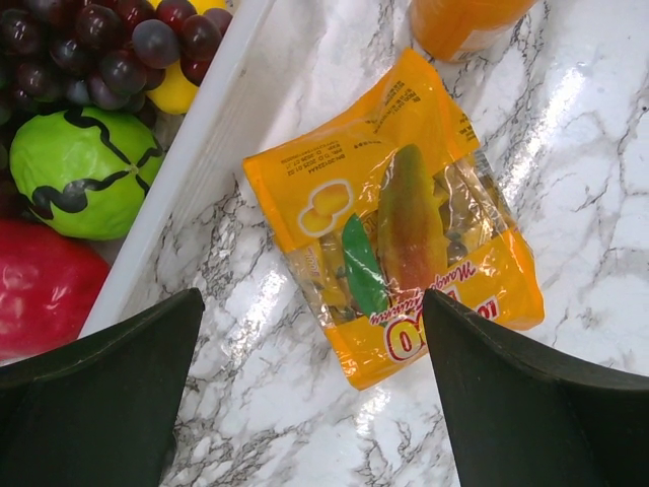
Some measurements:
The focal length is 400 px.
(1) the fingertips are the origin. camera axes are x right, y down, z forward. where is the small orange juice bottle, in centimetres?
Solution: (7.9, -14.4, 7.6)
